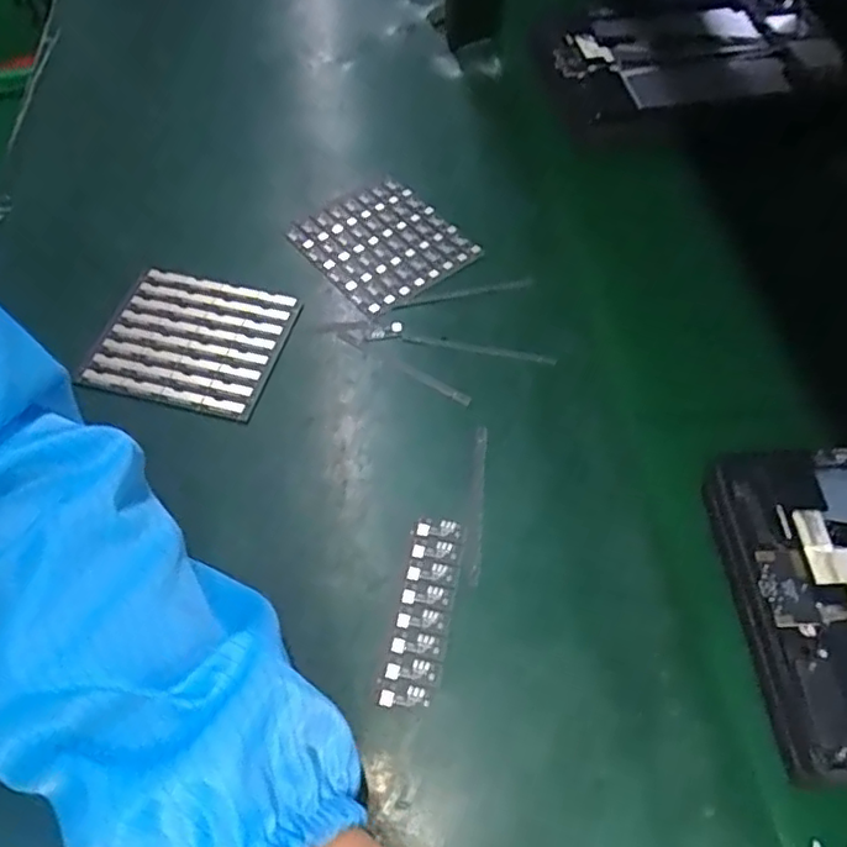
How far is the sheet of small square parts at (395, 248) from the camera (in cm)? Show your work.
Endpoints: (286, 233), (481, 253)
Physical span ≈ 13.6 cm
Apparent span = √((481 − 286)² + (253 − 233)²) = 196 px
Focal length ≈ 730 px
Distance from the camera = focal length × physical span / apparent span = 730 × 13.6 / 196 = 50.7 cm
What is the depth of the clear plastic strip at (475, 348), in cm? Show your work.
Endpoints: (397, 337), (556, 361)
Physical span ≈ 10.0 cm
Apparent span = √((556 − 397)² + (361 − 337)²) = 161 px
Distance from the camera = focal length × physical span / apparent span = 730 × 10.0 / 161 = 45.3 cm
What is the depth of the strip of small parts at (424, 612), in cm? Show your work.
Endpoints: (445, 519), (400, 707)
Physical span ≈ 9.4 cm
Apparent span = √((445 − 400)² + (707 − 519)²) = 193 px
Distance from the camera = focal length × physical span / apparent span = 730 × 9.4 / 193 = 35.6 cm
